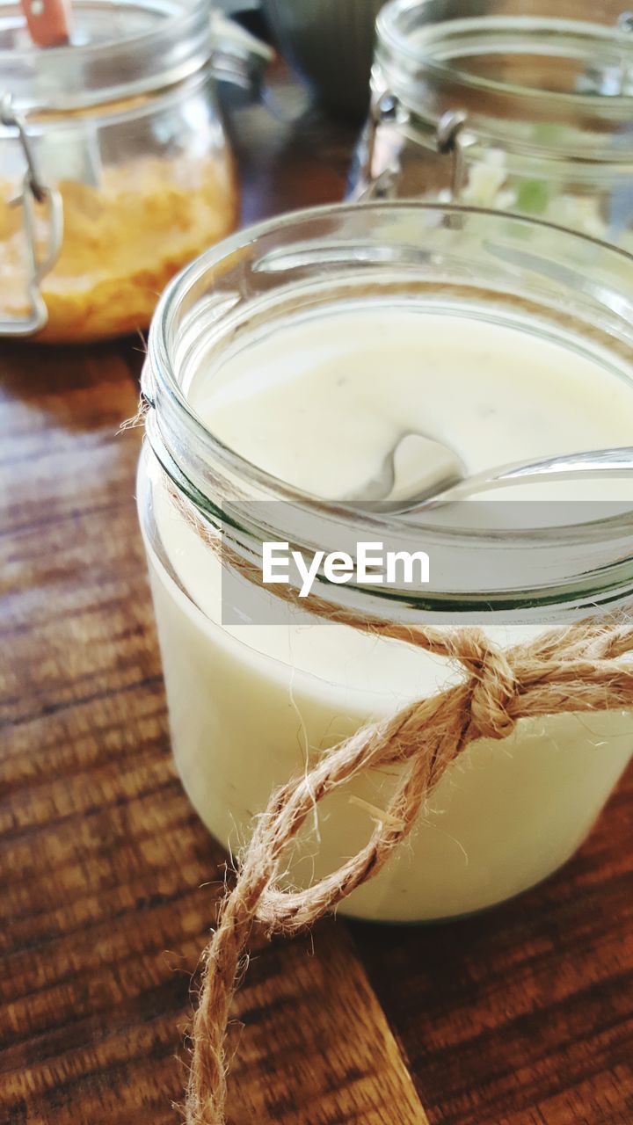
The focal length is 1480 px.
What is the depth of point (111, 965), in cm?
29.6
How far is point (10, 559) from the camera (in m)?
0.39
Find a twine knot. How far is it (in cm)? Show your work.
Position in the image: (488, 685)
Edges: (476, 629), (500, 737)
Apparent size = √((500 − 476)² + (737 − 629)²) = 111 px
Real size ≈ 1.7 cm
Distance from the camera = focal length × real size ÷ apparent size = 1480 × 1.7 ÷ 111 = 22.7 cm
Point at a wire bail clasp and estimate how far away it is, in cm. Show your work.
Position in the image: (453, 147)
Edges: (449, 109), (456, 201)
Apparent size = √((456 − 449)² + (201 − 109)²) = 92 px
Real size ≈ 2.6 cm
Distance from the camera = focal length × real size ÷ apparent size = 1480 × 2.6 ÷ 92 = 41.8 cm
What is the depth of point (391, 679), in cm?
25.1
